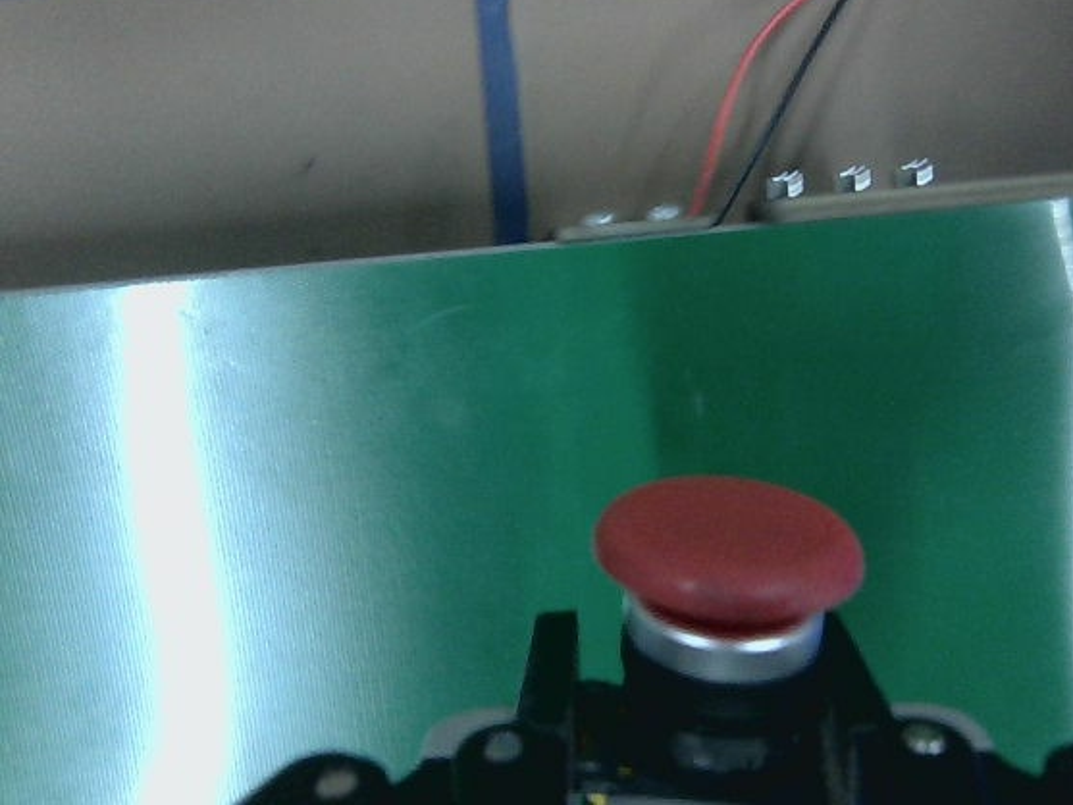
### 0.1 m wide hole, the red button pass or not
yes

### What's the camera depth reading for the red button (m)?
Close to 0.135 m.

